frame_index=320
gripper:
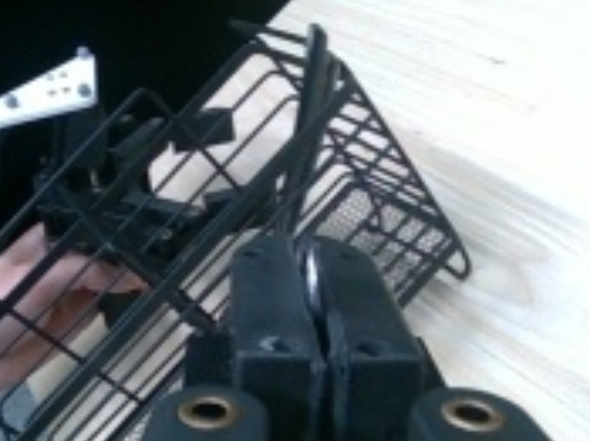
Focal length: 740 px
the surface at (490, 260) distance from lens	351 mm.
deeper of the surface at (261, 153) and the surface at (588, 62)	The surface at (261, 153).
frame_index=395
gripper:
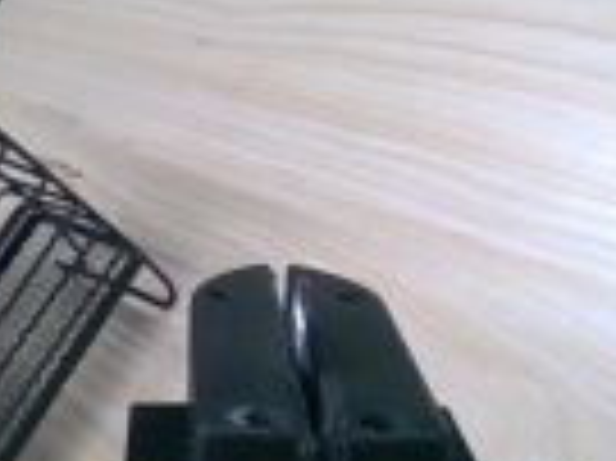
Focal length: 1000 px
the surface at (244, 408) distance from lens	81 mm.
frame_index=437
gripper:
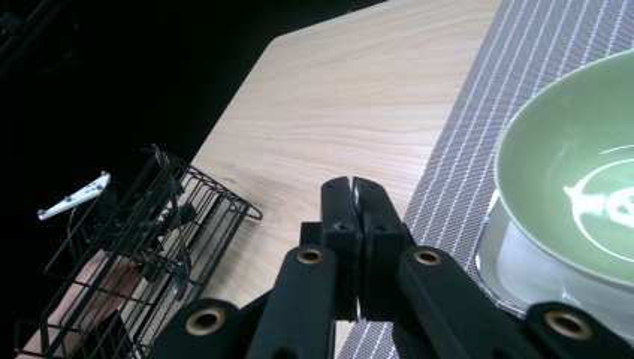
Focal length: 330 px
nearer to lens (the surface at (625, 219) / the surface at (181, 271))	The surface at (625, 219).
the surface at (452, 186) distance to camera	263 mm.
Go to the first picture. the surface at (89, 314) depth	430 mm.
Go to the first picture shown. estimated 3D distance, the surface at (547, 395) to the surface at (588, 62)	186 mm.
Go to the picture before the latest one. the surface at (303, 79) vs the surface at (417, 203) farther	The surface at (303, 79).
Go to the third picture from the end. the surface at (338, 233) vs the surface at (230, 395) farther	The surface at (338, 233).
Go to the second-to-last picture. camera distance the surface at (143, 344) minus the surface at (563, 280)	80 mm.
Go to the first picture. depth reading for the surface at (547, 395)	298 mm.
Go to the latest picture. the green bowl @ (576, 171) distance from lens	193 mm.
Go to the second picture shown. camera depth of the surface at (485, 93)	341 mm.
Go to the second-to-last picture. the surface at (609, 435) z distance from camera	254 mm.
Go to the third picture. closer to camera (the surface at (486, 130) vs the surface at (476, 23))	The surface at (486, 130).
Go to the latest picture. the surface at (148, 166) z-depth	377 mm.
